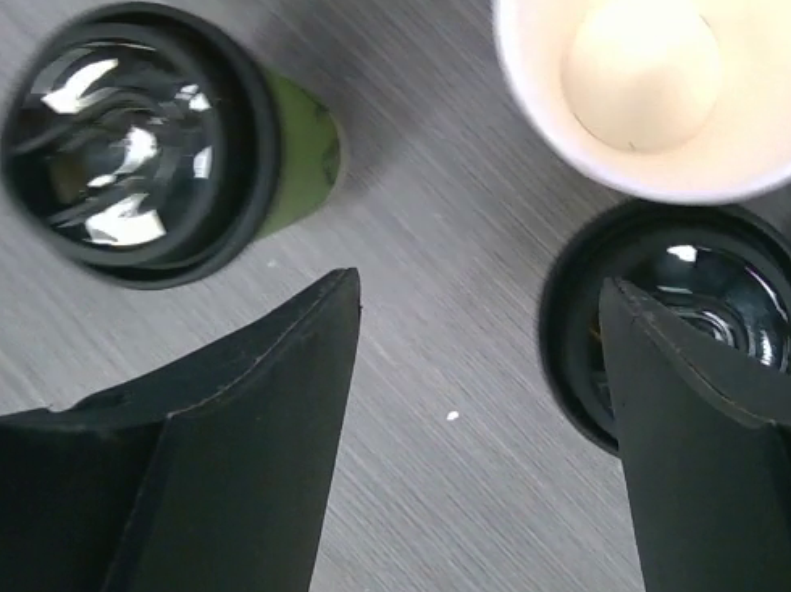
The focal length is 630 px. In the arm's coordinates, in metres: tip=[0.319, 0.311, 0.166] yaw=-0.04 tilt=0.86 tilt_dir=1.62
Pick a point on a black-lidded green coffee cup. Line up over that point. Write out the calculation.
Black-lidded green coffee cup: at (157, 152)
Going straight down, the gripper lands at: (513, 247)
Error right in the picture ≈ -0.096 m
Error up in the picture ≈ 0.035 m
Picture right, in the arm's axes = (cos(yaw), sin(yaw)) = (cos(-0.04), sin(-0.04)) = (0.999, -0.040)
Picture up, in the arm's axes = (-sin(yaw), cos(yaw)) = (0.040, 0.999)
Move = error right × picture right + error up × picture up = -0.096 × (0.999, -0.040) + 0.035 × (0.040, 0.999) = (-0.095, 0.039) m
Target = tip + move = (0.319, 0.311) + (-0.095, 0.039) = (0.224, 0.350) m
Length of the move = √((-0.095)² + 0.039²) = 0.103 m
Lined up before the move (within 0.02 m)? 0.103 ≥ 0.02, so no
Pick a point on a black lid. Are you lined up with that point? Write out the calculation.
Black lid: at (717, 265)
Going straight down, the gripper lands at: (513, 247)
Error right in the picture ≈ 0.065 m
Error up in the picture ≈ 0.004 m
Picture right, in the arm's axes = (cos(yaw), sin(yaw)) = (cos(-0.04), sin(-0.04)) = (0.999, -0.040)
Picture up, in the arm's axes = (-sin(yaw), cos(yaw)) = (0.040, 0.999)
Move = error right × picture right + error up × picture up = 0.065 × (0.999, -0.040) + 0.004 × (0.040, 0.999) = (0.065, 0.001) m
Target = tip + move = (0.319, 0.311) + (0.065, 0.001) = (0.384, 0.312) m
Length of the move = √(0.065² + 0.001²) = 0.065 m
Lined up (within 0.02 m)? 0.065 ≥ 0.02, so no
